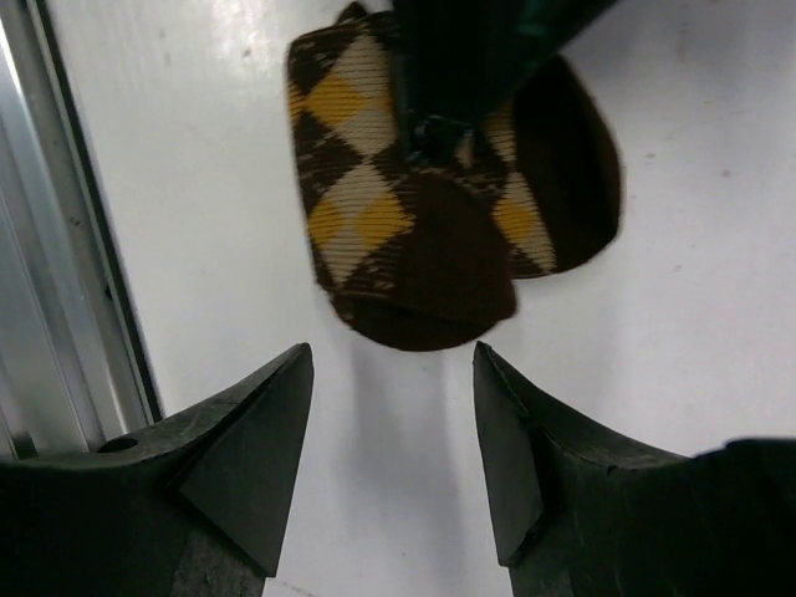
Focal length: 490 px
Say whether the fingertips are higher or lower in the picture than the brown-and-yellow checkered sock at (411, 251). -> lower
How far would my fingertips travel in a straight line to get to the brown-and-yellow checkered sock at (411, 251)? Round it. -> ~3cm
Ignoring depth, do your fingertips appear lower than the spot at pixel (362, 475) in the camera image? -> no
